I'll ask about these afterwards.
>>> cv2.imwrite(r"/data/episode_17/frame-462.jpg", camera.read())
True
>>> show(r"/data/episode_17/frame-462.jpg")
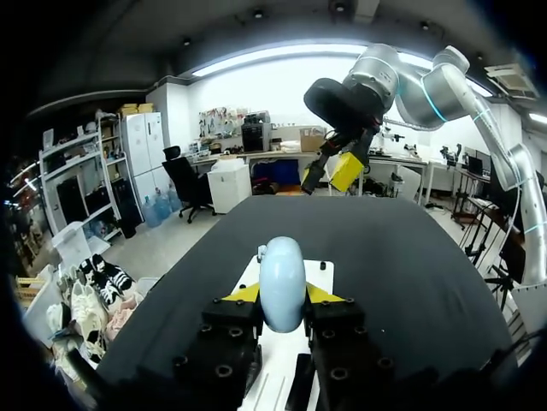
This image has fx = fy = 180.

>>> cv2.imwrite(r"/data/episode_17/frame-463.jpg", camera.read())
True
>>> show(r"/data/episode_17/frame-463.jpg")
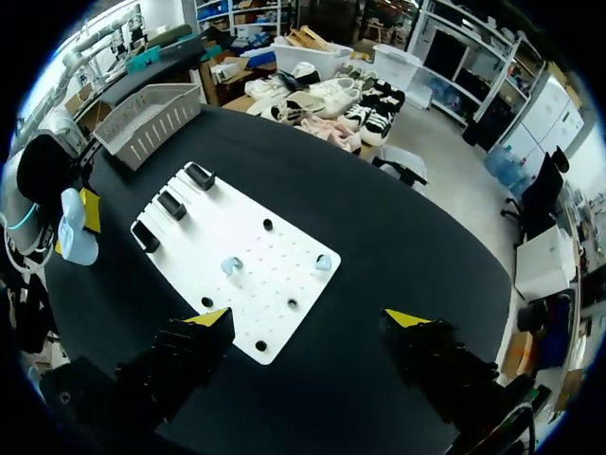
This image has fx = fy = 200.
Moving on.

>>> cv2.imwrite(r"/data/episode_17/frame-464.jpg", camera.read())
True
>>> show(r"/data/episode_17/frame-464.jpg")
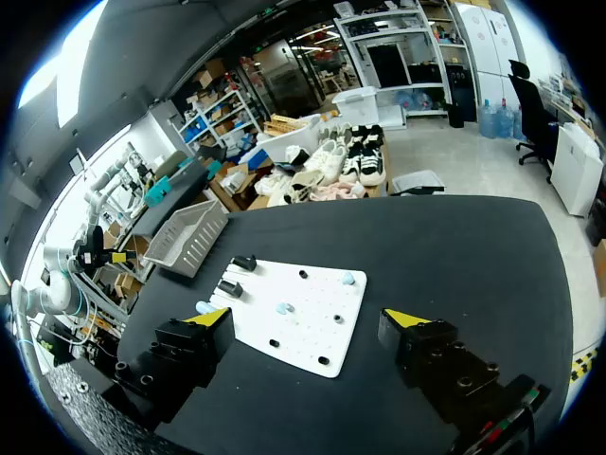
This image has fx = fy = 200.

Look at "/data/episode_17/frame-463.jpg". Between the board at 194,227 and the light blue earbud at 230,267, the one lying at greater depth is the board.
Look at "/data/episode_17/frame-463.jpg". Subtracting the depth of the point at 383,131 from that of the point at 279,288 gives -0.43 meters.
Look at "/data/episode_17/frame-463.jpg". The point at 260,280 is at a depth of 0.22 meters.
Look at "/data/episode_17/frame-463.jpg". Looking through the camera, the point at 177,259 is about 0.22 meters away.
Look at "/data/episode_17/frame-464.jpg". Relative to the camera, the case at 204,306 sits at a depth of 0.30 meters.
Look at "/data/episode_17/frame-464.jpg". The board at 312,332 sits 0.25 meters from the camera.
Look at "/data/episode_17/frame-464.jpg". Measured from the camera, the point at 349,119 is 1.19 meters away.
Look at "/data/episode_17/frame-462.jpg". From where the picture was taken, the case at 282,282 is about 0.07 meters away.
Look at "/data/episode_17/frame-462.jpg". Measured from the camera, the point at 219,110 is 2.88 meters away.
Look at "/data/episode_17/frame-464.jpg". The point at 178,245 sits 0.67 meters from the camera.
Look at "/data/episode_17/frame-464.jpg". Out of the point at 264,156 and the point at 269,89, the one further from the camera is the point at 269,89.
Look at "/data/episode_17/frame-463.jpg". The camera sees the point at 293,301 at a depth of 0.21 meters.
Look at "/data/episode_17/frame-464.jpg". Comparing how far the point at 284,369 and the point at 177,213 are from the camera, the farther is the point at 177,213.
